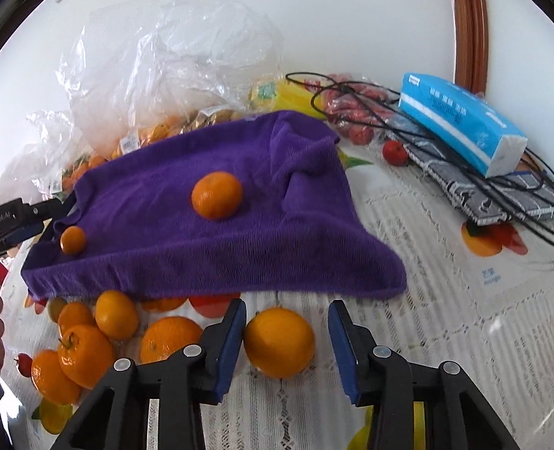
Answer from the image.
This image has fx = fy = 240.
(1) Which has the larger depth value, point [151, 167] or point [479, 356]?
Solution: point [151, 167]
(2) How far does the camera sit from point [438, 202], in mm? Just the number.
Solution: 173
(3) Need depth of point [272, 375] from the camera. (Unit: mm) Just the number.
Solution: 95
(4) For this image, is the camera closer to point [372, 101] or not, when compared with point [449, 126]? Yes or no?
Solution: no
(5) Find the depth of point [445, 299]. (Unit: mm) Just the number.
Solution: 115
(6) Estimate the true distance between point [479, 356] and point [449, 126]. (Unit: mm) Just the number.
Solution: 226
